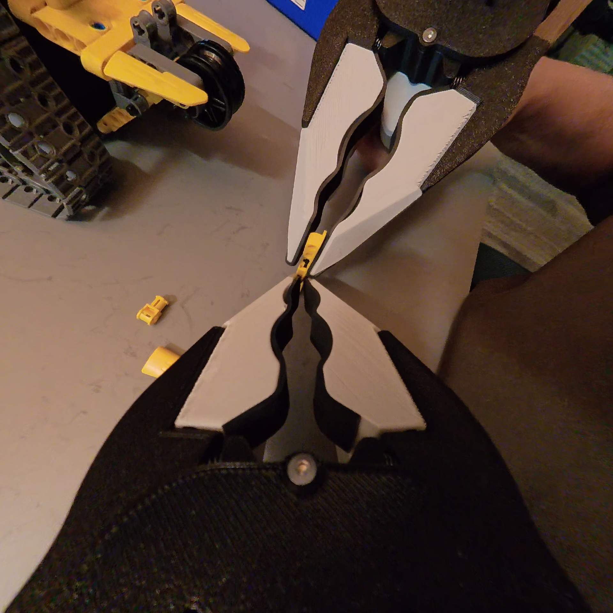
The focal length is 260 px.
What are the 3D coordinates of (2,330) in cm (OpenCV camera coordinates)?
(-14.5, 1.1, 12.3)

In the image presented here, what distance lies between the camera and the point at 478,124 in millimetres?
111

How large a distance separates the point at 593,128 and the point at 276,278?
0.292 metres

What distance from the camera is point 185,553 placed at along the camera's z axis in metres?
0.041

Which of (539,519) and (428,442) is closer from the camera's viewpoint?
(428,442)

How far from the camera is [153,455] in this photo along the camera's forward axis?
5.8 centimetres

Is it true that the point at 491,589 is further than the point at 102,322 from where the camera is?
No

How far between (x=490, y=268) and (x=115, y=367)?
16.82 inches

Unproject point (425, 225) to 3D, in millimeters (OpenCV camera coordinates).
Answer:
(109, -74, 235)

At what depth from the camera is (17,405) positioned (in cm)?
11.5

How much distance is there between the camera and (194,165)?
0.186 meters

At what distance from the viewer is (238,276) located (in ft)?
0.547

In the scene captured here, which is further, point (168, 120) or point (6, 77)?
point (168, 120)

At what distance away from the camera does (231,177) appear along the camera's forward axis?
19.2 centimetres

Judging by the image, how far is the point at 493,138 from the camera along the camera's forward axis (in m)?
0.242

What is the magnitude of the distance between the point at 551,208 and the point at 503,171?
1.392ft

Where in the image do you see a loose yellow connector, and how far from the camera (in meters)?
(152,309), 0.140 meters

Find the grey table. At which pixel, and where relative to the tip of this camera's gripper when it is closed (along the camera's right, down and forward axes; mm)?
(199, 215), offset (-72, -47, 21)

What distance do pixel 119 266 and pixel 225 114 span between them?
0.101m
